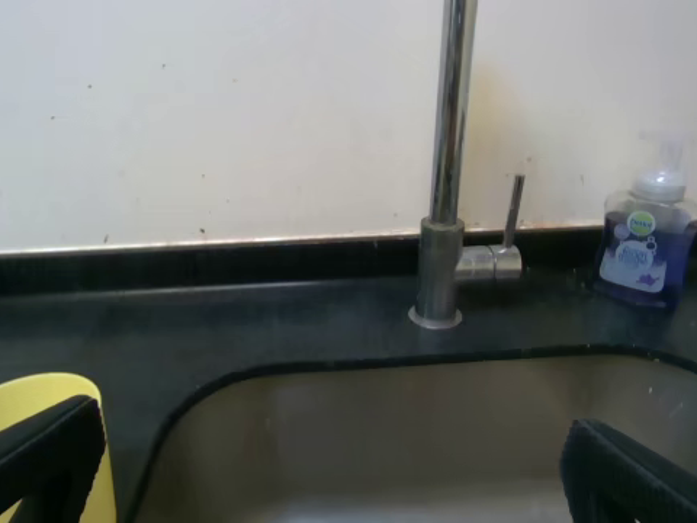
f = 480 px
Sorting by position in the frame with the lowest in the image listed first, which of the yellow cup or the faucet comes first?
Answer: The yellow cup
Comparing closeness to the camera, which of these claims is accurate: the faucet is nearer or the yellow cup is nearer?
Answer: The yellow cup is nearer
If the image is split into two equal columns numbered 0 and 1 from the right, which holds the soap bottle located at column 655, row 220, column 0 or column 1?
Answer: Column 0
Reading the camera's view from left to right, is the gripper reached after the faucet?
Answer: No
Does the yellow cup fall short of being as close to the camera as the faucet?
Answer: No
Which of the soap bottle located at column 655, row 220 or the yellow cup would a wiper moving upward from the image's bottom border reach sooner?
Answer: The yellow cup
